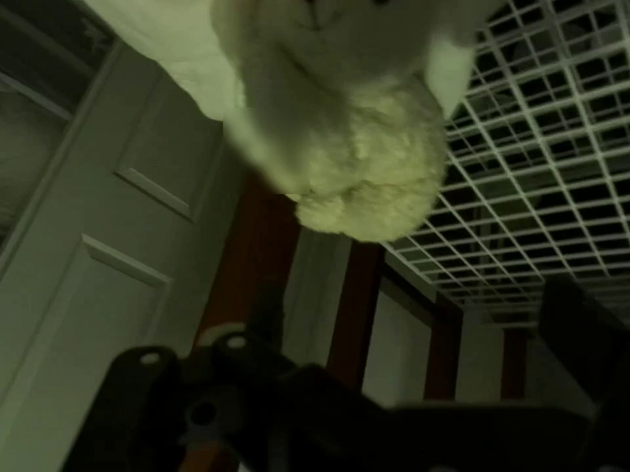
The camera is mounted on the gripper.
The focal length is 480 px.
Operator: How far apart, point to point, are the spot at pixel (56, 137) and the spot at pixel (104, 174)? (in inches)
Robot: 12.0 inches
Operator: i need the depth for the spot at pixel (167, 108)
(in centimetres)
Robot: 145.5 centimetres
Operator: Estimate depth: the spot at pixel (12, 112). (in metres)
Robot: 1.387 metres
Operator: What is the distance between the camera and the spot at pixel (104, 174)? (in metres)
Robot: 1.288 metres
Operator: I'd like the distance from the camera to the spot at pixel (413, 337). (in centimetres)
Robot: 108.6 centimetres
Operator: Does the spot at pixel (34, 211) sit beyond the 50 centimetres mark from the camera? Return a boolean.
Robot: true
